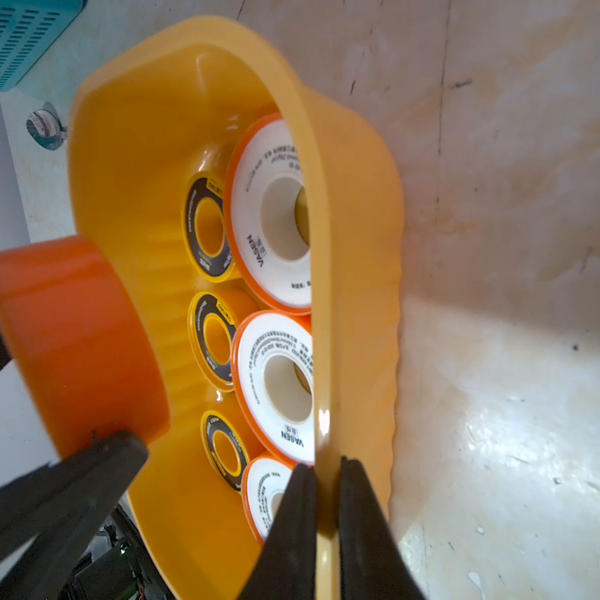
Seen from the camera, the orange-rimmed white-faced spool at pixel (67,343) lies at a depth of 9 cm.
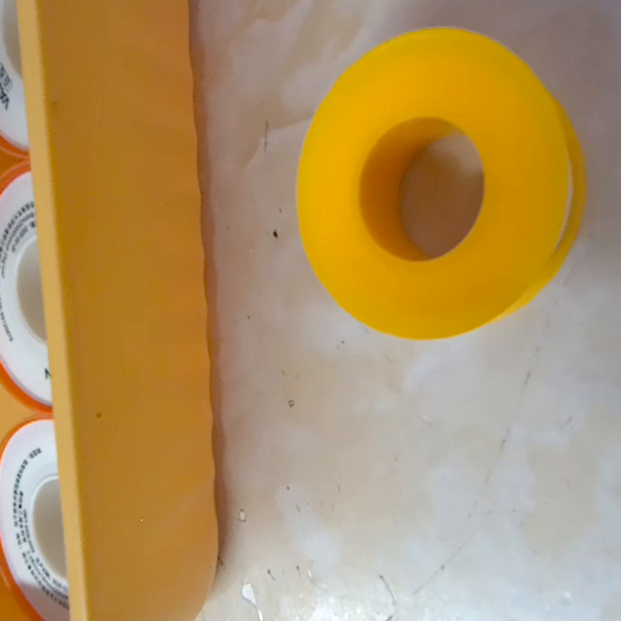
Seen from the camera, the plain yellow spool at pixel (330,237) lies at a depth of 14 cm.
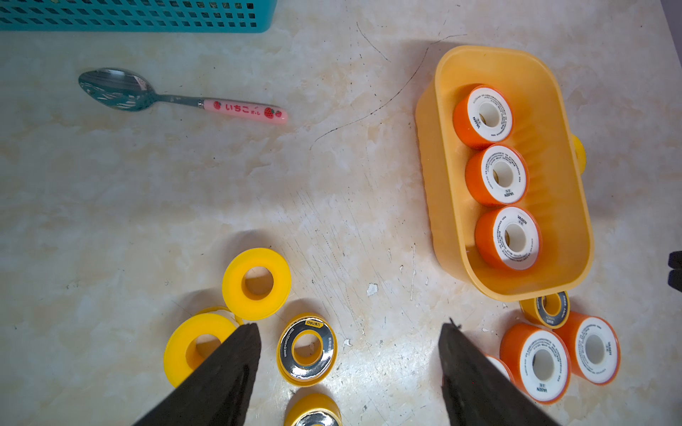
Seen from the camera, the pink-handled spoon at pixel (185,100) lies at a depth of 23 cm.
